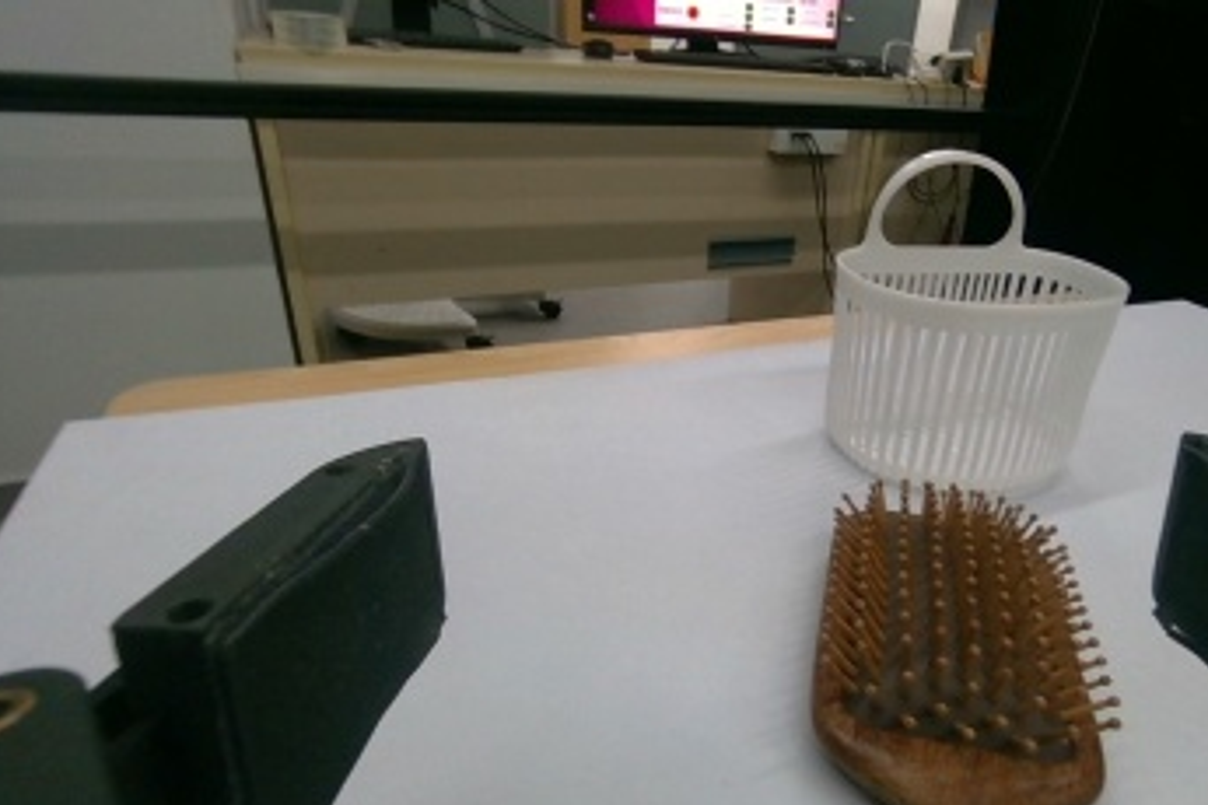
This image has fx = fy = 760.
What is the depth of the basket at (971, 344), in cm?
33.9
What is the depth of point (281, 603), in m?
0.06
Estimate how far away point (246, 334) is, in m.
1.26
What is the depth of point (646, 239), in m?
1.54
